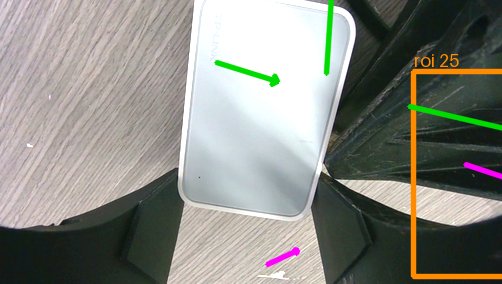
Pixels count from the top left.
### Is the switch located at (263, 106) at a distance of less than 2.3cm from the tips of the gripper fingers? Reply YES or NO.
NO

